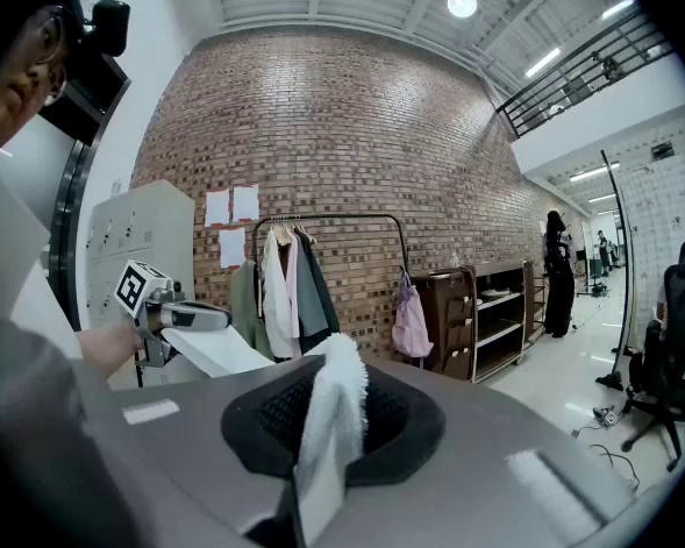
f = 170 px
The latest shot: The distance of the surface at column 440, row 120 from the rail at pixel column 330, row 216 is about 2.0 m.
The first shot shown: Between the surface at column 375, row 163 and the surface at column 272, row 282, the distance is 1.4 m.
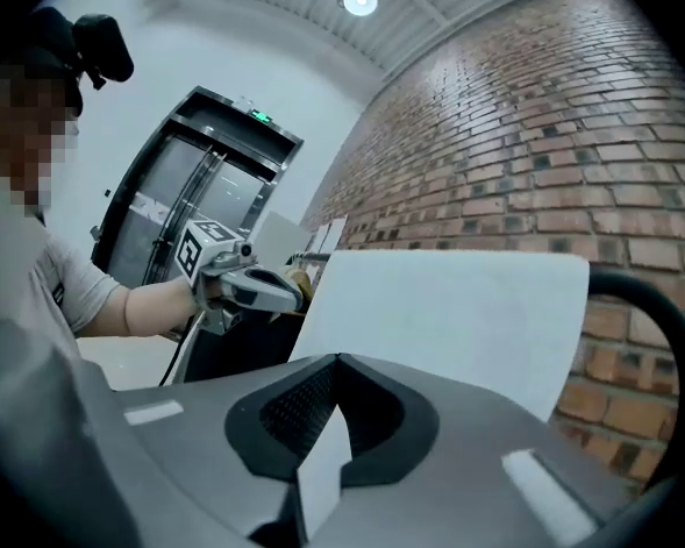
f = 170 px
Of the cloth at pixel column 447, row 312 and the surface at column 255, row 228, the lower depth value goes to the cloth at pixel column 447, row 312.
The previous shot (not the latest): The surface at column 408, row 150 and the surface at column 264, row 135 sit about 1.4 m from each other.
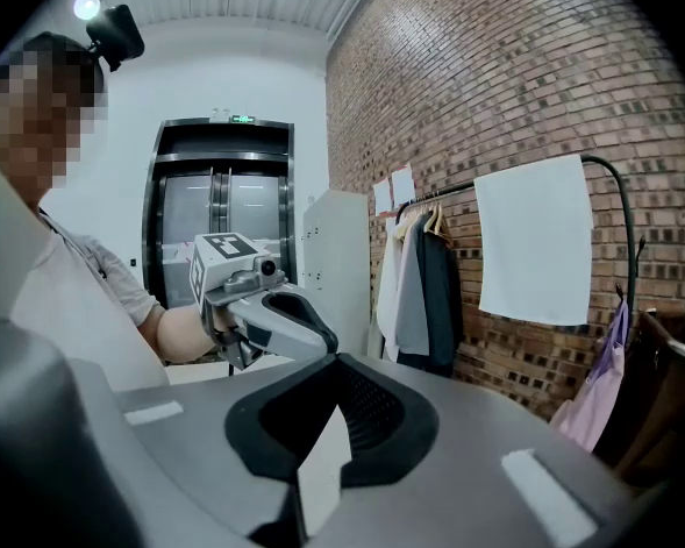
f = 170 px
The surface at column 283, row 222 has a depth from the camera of 2.4 m.
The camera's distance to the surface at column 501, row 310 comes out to 0.5 m.
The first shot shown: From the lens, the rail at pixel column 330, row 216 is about 1.3 m away.
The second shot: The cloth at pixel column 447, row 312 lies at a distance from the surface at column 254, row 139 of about 3.0 m.
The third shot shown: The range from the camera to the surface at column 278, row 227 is 2.4 m.
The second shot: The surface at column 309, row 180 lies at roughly 2.4 m from the camera.
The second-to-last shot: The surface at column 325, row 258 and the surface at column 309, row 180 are 2.4 m apart.
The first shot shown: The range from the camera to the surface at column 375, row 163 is 1.5 m.
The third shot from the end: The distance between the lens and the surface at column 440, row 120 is 1.6 m.
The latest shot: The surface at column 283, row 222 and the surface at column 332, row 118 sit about 1.8 m from each other.
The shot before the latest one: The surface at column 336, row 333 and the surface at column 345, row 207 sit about 1.0 m from each other.
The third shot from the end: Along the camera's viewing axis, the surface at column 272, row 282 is 0.8 m out.
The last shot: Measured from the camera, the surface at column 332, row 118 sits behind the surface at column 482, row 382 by 1.4 m.
